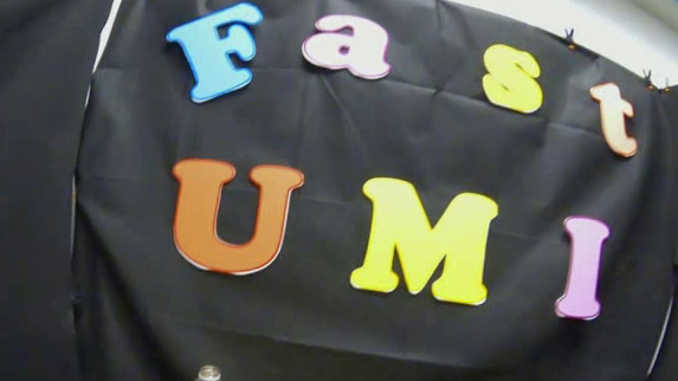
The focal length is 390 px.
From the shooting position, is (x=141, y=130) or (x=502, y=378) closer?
(x=502, y=378)

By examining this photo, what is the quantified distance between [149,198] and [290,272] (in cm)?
40.7

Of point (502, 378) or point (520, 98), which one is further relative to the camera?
point (520, 98)

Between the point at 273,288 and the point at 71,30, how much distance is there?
3.118 feet

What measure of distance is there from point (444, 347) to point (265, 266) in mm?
476

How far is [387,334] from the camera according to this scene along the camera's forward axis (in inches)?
31.57

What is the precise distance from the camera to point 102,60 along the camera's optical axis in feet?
2.90

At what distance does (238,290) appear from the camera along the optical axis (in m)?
0.81

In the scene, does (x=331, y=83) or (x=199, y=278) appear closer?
(x=199, y=278)

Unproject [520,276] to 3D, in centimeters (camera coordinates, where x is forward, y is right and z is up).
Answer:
(83.2, 45.2, -20.1)

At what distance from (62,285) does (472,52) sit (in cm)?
129.1

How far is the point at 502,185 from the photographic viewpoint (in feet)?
2.93

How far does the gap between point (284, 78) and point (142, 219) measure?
53.9 centimetres

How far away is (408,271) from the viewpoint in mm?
844

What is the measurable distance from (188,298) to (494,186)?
0.81m

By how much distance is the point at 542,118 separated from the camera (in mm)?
911

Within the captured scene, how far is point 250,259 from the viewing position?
837 mm

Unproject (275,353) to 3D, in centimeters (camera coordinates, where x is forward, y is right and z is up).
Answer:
(76.8, -13.6, -41.4)

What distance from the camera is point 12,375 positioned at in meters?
0.54

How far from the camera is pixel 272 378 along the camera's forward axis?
0.75m

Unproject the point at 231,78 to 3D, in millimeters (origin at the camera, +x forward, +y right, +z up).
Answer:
(929, -257, 345)
